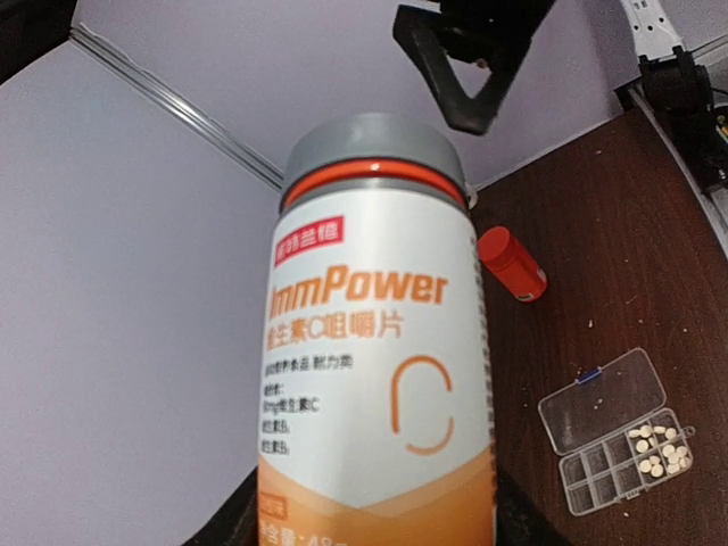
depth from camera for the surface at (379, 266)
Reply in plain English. Around 69 millimetres.
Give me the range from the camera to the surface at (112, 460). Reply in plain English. Roughly 462 millimetres from the viewpoint.
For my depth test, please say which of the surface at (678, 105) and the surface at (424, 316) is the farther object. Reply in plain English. That's the surface at (678, 105).
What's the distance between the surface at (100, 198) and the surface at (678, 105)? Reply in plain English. Approximately 913 millimetres.
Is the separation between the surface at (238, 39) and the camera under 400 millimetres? Nope.
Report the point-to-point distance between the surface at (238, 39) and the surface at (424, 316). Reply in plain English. Around 781 millimetres, point to point.
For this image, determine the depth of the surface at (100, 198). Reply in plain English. Roughly 582 millimetres.
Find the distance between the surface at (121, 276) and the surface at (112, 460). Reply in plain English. Around 312 millimetres.
